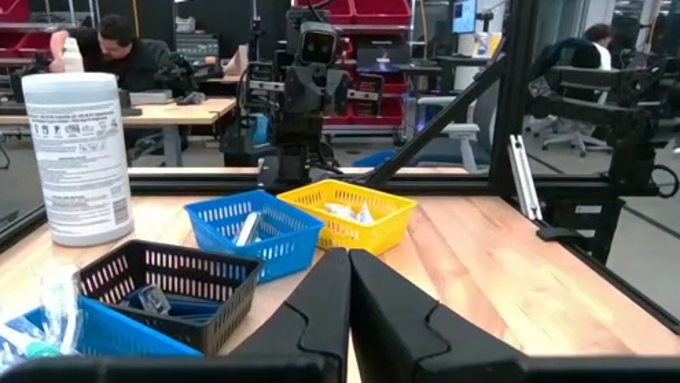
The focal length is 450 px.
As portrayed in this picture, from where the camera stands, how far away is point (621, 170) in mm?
817

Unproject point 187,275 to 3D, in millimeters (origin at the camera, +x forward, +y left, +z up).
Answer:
(436, 154, -84)

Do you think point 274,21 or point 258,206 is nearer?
point 258,206

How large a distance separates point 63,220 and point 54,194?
3.5cm

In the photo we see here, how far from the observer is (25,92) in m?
0.494

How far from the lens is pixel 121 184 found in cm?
56.6

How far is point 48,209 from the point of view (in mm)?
538

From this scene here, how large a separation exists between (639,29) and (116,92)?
17.344 ft

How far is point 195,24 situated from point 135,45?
174.0 cm

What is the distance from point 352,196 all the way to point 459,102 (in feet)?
0.819

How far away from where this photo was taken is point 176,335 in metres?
0.328

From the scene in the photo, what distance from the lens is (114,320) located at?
0.314 m

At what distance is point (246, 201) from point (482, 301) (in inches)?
12.53

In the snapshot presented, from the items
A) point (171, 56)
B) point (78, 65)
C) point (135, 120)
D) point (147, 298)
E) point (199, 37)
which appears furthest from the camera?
point (199, 37)

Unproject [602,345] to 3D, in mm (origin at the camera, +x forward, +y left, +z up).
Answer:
(406, -231, -136)

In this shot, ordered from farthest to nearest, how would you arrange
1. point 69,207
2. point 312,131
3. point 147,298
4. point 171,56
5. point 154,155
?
point 154,155 → point 171,56 → point 312,131 → point 69,207 → point 147,298

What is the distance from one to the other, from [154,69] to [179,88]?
265 millimetres

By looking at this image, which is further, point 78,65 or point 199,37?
point 199,37

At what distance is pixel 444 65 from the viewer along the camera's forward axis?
3.902 m

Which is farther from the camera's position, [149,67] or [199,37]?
[199,37]

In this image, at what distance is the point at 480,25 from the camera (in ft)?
13.151

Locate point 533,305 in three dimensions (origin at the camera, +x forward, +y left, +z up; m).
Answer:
(0.463, -0.195, -0.116)

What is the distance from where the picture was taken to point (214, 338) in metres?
0.345
